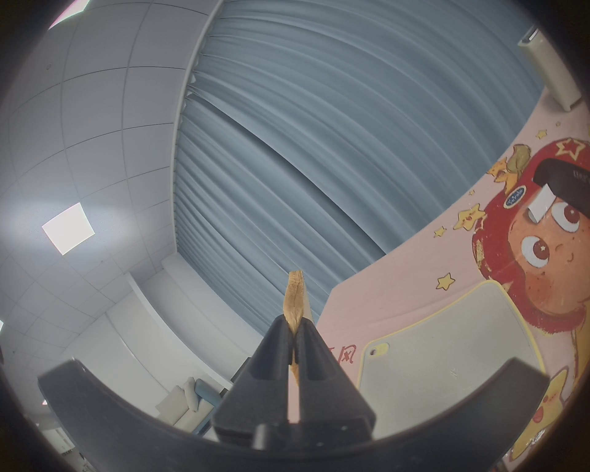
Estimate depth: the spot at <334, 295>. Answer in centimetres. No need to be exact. 58 cm.
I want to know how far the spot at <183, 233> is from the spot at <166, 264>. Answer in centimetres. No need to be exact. 115 cm.
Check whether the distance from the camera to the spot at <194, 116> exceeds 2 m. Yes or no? No.
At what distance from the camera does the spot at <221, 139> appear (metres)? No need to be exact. 1.15 m.
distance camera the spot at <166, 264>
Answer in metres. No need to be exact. 2.85 m.
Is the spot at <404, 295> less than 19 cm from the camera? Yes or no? No.
